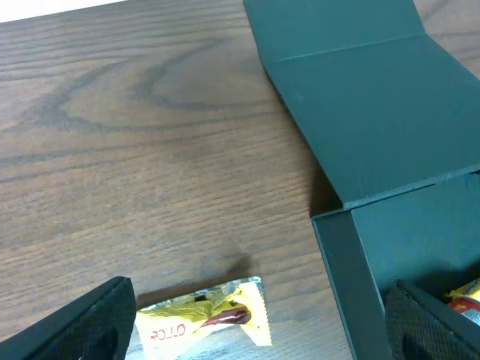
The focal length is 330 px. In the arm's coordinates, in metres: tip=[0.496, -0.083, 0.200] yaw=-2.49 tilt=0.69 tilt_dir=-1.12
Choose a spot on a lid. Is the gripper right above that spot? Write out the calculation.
Lid: pixel (406, 125)
Going straight down, the gripper lands at: (219, 267)
Gap right in the image ~ 0.156 m
Gap up in the image ~ 0.122 m
Image right, in the arm's axes = (cos(yaw), sin(yaw)) = (cos(-2.49), sin(-2.49)) = (-0.795, -0.606)
Image up, in the arm's axes = (-sin(yaw), cos(yaw)) = (0.606, -0.795)
Move = gap right * image right + gap up * image up = 0.156 * (-0.795, -0.606) + 0.122 * (0.606, -0.795) = (-0.050, -0.192) m
New position = tip + move = (0.496, -0.083) + (-0.050, -0.192) = (0.446, -0.275) m
Length of the move = sqrt((-0.050)**2 + (-0.192)**2) = 0.198 m
Lined up (within 0.02 m)? 0.198 >= 0.02, so no
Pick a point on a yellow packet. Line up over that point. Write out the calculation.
Yellow packet: pixel (179, 320)
Going straight down, the gripper lands at: (219, 267)
Gap right in the image ~ -0.031 m
Gap up in the image ~ -0.038 m
Image right, in the arm's axes = (cos(yaw), sin(yaw)) = (cos(-2.49), sin(-2.49)) = (-0.795, -0.606)
Image up, in the arm's axes = (-sin(yaw), cos(yaw)) = (0.606, -0.795)
Move = gap right * image right + gap up * image up = -0.031 * (-0.795, -0.606) + (-0.038) * (0.606, -0.795) = (0.002, 0.049) m
New position = tip + move = (0.496, -0.083) + (0.002, 0.049) = (0.498, -0.034) m
Length of the move = sqrt(0.002**2 + 0.049**2) = 0.049 m
Lined up already (within 0.02 m)? 0.049 >= 0.02, so no
